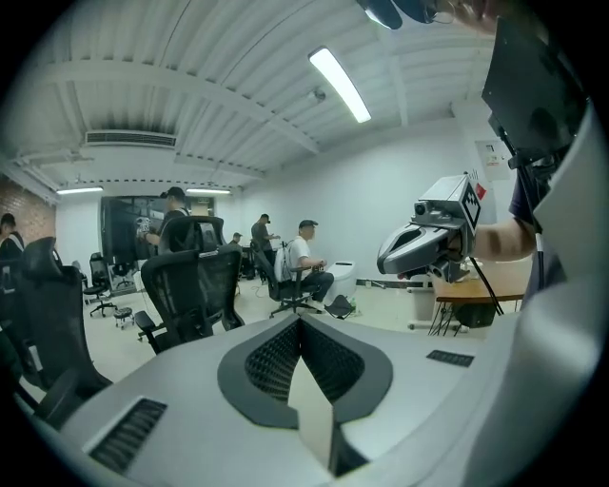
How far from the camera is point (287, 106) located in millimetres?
1624

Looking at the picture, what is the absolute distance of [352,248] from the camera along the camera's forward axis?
8.563ft

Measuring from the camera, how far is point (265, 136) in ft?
7.559

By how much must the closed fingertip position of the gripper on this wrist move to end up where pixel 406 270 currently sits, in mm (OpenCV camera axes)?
(118, -16, 36)

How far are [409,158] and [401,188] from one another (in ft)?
1.774

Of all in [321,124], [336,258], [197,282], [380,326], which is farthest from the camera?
[336,258]

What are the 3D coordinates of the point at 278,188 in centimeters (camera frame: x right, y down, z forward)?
(-58.1, -132.8, 363.0)

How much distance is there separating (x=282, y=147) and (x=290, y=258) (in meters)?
2.458

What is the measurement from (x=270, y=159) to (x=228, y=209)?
2.616 metres

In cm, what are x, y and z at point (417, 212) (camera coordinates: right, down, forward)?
(18.4, -4.2, 18.8)

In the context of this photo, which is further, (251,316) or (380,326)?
(251,316)

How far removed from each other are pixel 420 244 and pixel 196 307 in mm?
838

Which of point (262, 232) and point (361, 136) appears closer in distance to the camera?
point (361, 136)

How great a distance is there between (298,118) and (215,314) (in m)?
2.701

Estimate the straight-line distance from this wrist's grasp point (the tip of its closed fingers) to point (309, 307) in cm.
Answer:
195.0

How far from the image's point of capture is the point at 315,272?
5.882 ft

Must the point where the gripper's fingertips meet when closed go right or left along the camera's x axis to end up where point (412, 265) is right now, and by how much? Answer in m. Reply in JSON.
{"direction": "right", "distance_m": 0.124}

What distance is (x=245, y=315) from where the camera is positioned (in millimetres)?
1867

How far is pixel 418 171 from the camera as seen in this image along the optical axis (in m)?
1.770

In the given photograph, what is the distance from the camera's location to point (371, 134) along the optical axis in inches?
83.45

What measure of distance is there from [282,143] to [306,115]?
2.864 ft

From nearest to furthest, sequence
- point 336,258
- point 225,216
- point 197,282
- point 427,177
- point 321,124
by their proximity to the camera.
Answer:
point 197,282 < point 427,177 < point 321,124 < point 336,258 < point 225,216

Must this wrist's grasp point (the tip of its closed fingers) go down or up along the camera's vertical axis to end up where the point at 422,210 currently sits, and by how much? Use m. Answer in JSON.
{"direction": "up", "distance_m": 0.097}

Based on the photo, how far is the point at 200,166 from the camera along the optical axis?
99.53 inches

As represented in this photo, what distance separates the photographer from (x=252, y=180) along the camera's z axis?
14.033 ft

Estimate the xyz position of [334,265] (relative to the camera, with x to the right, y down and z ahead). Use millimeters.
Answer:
(575, 452, 2374)

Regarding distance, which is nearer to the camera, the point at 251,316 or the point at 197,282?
the point at 197,282
